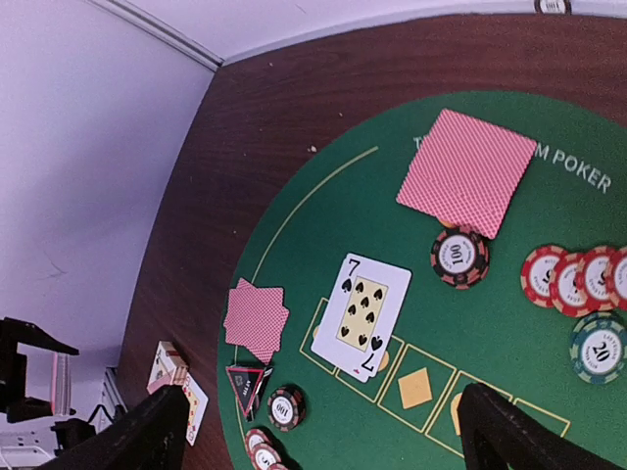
lateral gap from the jaws to the card at (356,328) (centimetres)	right by 2.9
remaining stroke from the gripper tips to the card at (356,328) (centimetres)	14.8
